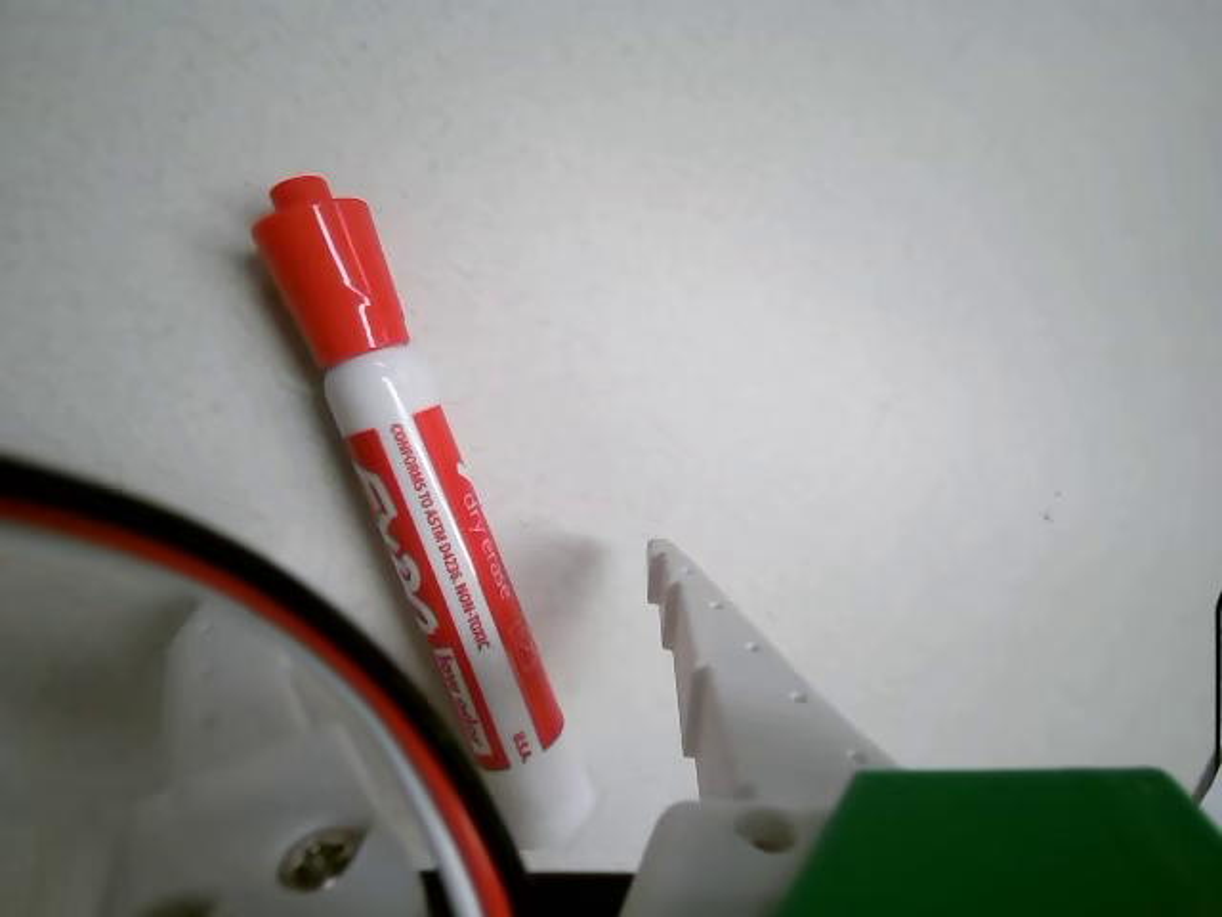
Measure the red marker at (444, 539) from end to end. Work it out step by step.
True size ≈ 15.0 cm
Opposite edges: (292, 178), (570, 836)
Size in the image = √((570 − 292)² + (836 − 178)²) = 714 px
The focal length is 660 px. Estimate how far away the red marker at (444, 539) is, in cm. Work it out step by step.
Depth = focal length × true size ÷ size in the image = 660 × 15.0 ÷ 714 = 13.9 cm
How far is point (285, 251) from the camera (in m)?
0.124
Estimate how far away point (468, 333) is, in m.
0.152
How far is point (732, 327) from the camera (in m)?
0.175
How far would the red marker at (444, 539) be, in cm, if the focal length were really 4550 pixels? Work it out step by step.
Depth = focal length × true size ÷ size in the image = 4550 × 15.0 ÷ 714 = 95.6 cm
